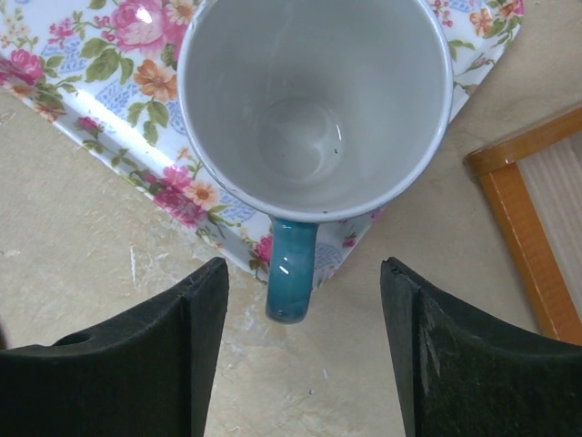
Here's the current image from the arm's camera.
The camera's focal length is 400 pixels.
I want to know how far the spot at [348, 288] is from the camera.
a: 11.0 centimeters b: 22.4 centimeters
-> b
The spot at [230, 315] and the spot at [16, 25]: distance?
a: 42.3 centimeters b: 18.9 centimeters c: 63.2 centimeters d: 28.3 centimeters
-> b
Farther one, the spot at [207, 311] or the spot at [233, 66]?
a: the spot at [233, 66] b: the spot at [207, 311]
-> a
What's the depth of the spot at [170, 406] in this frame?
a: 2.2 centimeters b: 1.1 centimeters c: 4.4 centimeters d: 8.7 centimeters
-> d
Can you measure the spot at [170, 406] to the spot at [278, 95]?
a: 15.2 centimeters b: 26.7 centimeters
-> a
